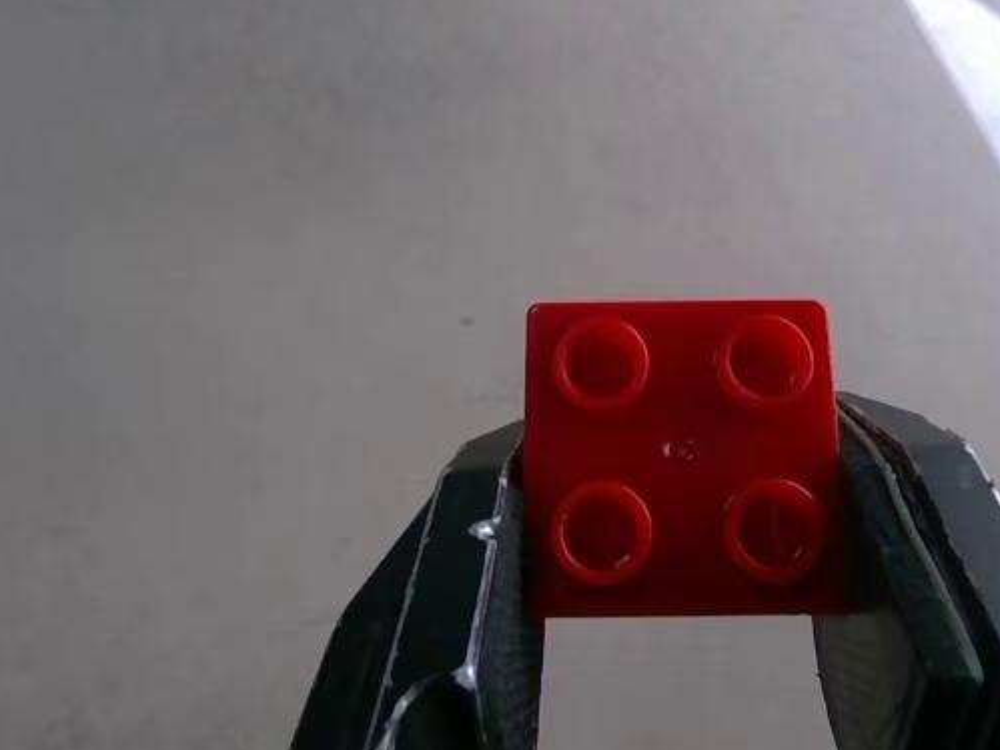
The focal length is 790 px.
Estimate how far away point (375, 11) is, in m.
0.228
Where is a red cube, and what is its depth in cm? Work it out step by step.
Position in the image: (684, 470)
Edge pixels: (523, 460), (838, 456)
Size in the image = √((838 - 523)² + (460 - 456)²) = 315 px
Actual size ≈ 3.1 cm
Depth = focal length · actual size / size in the image = 790 · 3.1 / 315 = 7.8 cm
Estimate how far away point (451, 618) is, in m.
0.061
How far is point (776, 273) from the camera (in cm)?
19.8
